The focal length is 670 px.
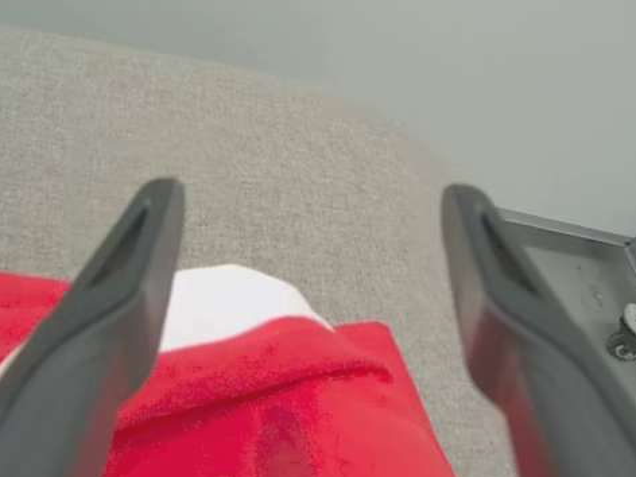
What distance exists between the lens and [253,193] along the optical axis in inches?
12.62

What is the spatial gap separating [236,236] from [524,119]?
1.810 feet

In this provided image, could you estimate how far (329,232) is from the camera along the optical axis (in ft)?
1.060

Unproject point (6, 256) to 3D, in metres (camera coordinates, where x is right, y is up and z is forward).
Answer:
(-0.115, -0.006, 0.244)

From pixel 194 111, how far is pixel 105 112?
0.154ft

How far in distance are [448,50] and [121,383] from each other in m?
0.669

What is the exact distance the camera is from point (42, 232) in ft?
0.845

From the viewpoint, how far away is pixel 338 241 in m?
0.322

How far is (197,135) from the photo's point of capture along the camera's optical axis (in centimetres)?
33.3

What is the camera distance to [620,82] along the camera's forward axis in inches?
28.32

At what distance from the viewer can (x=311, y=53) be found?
677mm

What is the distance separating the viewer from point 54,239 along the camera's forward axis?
25.8 cm

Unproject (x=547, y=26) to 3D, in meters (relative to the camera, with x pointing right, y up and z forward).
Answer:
(0.236, 0.219, 0.661)

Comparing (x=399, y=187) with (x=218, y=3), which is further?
(x=218, y=3)

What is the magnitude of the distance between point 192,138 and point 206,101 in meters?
0.034

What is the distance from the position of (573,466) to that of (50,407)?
0.053 meters

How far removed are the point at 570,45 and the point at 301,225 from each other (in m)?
0.496

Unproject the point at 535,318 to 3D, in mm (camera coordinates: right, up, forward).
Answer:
(25, -9, 79)

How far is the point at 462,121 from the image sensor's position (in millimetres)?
775
